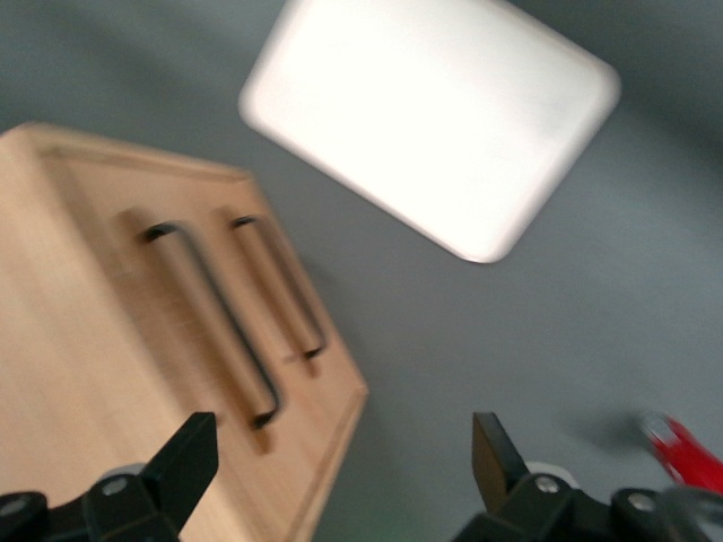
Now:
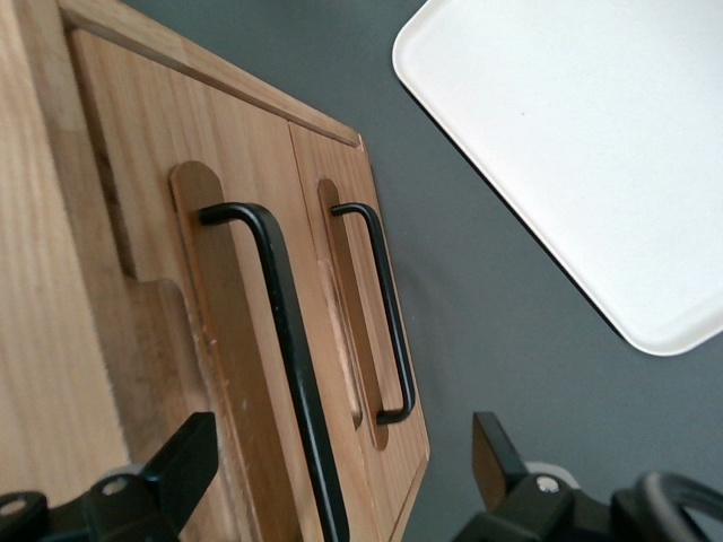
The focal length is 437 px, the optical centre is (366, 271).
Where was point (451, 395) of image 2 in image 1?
[366, 339]
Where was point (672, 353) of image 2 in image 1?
[498, 258]
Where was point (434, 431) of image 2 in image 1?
[363, 370]
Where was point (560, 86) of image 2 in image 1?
[369, 102]
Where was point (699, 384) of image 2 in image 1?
[519, 273]
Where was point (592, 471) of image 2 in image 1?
[476, 357]
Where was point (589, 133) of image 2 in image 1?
[397, 128]
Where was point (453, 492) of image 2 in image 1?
[391, 411]
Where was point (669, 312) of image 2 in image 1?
[485, 231]
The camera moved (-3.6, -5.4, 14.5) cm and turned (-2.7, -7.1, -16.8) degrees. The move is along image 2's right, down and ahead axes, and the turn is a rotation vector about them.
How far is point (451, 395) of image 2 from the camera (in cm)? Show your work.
In image 1: (366, 339)
Lens distortion: small
Corrected for the turn = (366, 339) rotated by (2.7, 7.1, 16.8) degrees = (403, 324)
Shift in y = 324 - 395 = -71 px
Pixels from centre = 324 - 271 = 53 px
Depth = (focal length * move down - pixels from centre * move ahead) / shift = (437 * (-5.4) - 53 * 14.5) / (-71) = (-2359.8 - 768.5) / (-71) = -3128.3 / (-71) = 44.1 cm
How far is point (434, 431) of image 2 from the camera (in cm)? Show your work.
In image 1: (363, 370)
Lens distortion: small
Corrected for the turn = (363, 370) rotated by (2.7, 7.1, 16.8) degrees = (391, 352)
Shift in y = 352 - 431 = -79 px
Pixels from centre = 352 - 271 = 81 px
Depth = (focal length * move down - pixels from centre * move ahead) / shift = (437 * (-5.4) - 81 * 14.5) / (-79) = (-2359.8 - 1174.5) / (-79) = -3534.3 / (-79) = 44.7 cm
